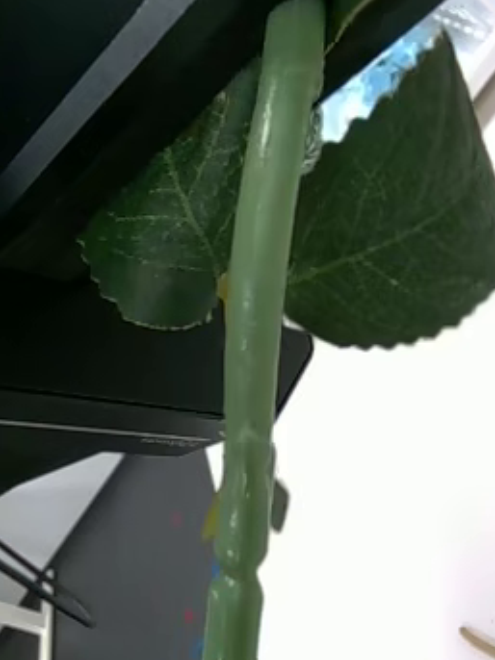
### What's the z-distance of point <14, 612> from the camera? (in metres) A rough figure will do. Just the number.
3.1

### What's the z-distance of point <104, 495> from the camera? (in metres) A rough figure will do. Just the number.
3.2

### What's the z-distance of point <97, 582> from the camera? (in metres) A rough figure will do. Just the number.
2.9

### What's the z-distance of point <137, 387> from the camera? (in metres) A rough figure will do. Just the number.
0.1

